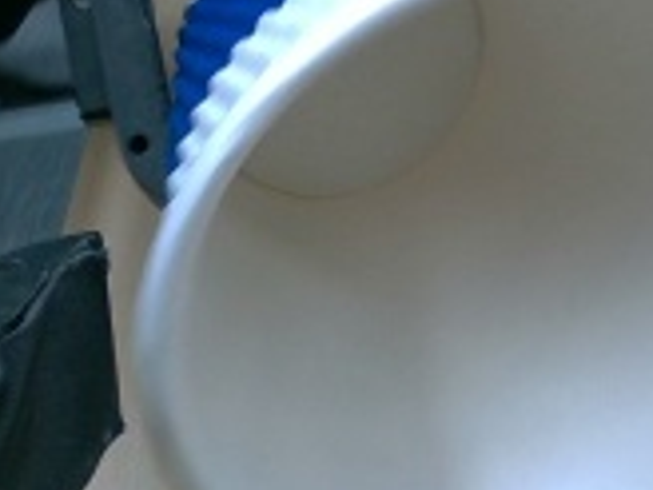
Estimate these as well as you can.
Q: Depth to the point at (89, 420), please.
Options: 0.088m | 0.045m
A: 0.088m
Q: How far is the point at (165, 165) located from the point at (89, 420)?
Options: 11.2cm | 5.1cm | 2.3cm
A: 5.1cm
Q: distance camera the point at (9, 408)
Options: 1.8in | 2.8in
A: 2.8in
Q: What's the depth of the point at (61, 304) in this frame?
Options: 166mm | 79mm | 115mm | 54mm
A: 79mm
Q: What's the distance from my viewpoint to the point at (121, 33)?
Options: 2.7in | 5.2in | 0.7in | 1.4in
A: 5.2in
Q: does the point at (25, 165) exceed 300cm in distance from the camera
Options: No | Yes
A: No
